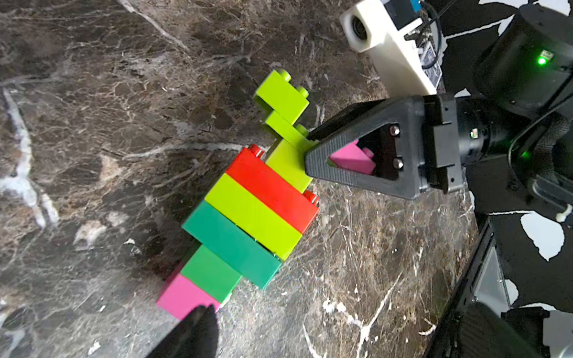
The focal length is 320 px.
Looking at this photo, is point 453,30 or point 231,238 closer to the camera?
point 231,238

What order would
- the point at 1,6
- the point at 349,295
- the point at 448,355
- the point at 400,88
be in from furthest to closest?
the point at 448,355, the point at 349,295, the point at 400,88, the point at 1,6

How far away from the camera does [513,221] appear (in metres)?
0.69

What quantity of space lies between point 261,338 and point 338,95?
242mm

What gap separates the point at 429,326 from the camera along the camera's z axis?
1.570 feet

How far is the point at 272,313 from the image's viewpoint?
0.29 meters

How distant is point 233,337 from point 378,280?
0.20 m

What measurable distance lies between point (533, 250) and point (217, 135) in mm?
773

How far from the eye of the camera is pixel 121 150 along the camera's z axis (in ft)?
0.73

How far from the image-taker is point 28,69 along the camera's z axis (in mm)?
194

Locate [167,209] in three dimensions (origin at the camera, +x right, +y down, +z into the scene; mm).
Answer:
(-79, 17, 240)

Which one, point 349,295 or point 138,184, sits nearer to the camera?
point 138,184

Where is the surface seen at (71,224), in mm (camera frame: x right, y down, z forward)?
(-118, 22, 206)

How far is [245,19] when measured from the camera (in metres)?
0.29

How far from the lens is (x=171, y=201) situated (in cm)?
24.2

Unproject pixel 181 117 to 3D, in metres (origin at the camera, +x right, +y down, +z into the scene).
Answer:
(-0.075, -0.044, 0.248)

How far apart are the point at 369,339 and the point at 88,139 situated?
0.33m

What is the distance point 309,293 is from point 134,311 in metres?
0.15

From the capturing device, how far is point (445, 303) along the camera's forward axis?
518 millimetres

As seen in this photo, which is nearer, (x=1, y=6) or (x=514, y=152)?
(x=1, y=6)

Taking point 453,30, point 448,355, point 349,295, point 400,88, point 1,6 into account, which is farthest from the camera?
point 453,30

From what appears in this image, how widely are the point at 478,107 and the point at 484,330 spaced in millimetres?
206

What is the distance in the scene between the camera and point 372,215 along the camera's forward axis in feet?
1.31
